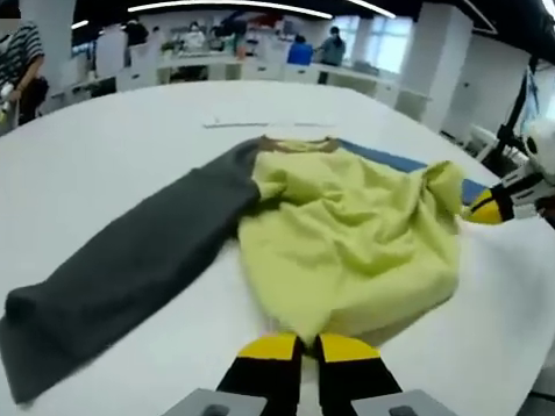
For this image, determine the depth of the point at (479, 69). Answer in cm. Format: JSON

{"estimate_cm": 280.2}

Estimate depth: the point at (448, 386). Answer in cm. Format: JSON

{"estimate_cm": 11.0}

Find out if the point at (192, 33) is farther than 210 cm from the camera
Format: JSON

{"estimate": true}

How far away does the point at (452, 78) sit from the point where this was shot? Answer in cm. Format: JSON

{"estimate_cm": 305.4}

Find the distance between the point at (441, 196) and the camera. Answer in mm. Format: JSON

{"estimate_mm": 261}

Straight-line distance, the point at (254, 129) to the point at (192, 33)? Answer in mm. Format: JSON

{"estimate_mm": 5826}

